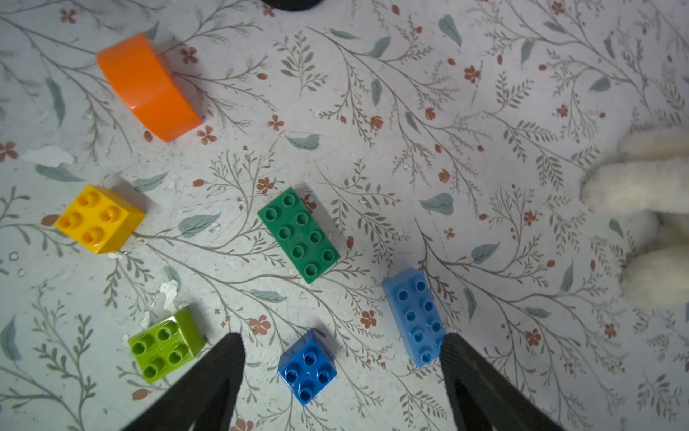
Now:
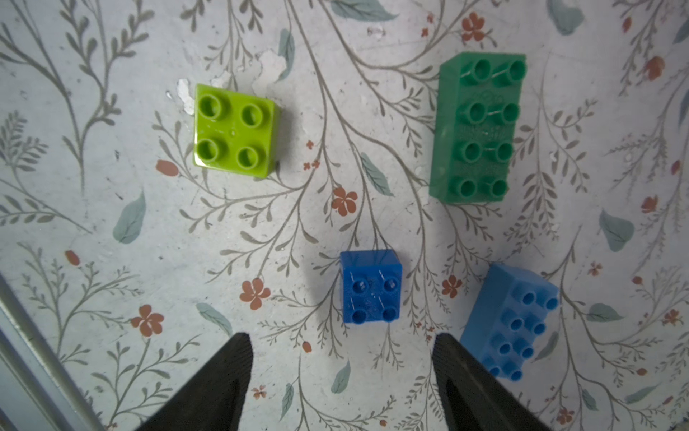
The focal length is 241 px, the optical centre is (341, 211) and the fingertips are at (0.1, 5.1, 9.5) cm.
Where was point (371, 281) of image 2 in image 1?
[298, 365]
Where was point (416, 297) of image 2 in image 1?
[351, 344]
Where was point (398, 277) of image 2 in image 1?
[315, 349]
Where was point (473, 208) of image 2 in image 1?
[342, 264]
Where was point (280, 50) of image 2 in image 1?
[169, 277]
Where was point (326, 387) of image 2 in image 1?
out of view
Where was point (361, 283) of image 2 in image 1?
[291, 372]
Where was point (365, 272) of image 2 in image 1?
[292, 362]
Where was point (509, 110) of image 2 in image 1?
[300, 218]
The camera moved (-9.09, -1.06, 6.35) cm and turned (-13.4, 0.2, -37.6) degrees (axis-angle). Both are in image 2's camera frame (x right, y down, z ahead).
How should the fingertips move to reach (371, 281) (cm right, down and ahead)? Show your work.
In image 1: (298, 365)
Lens distortion: small
With the camera's turn undone = (298, 365) rotated by (13.4, -0.2, 37.6) degrees = (240, 247)
Shift in x = 240 - 371 = -131 px
Pixels from centre = 240 - 341 = -101 px
Depth = (focal length × move right - pixels from centre × move ahead) / shift = (241 × (-9.09) - (-101) × 6.35) / (-131) = (-2190.69 - (-641.35)) / (-131) = -1549.34 / (-131) = 11.8 cm
Right of the camera ≈ 1.4 cm
Down from the camera ≈ 3.2 cm
From the fingertips = (right, down, depth) - fingertips = (1.4, 3.2, 11.8) - (0.1, 5.1, 9.5) = (1.3, -1.9, 2.3) cm
Is that point where the fingertips would close? no
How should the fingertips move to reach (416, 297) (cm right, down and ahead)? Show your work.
In image 1: (351, 344)
Lens distortion: small
With the camera's turn undone = (351, 344) rotated by (13.4, -0.2, 37.6) degrees = (290, 262)
Shift in x = 290 - 416 = -126 px
Pixels from centre = 290 - 341 = -51 px
Depth = (focal length × move right - pixels from centre × move ahead) / shift = (241 × (-9.09) - (-51) × 6.35) / (-126) = (-2190.69 - (-323.85)) / (-126) = -1866.84 / (-126) = 14.8 cm
Right of the camera ≈ 4.6 cm
Down from the camera ≈ 4.9 cm
From the fingertips = (right, down, depth) - fingertips = (4.6, 4.9, 14.8) - (0.1, 5.1, 9.5) = (4.5, -0.2, 5.3) cm
Is that point where the fingertips would close? no
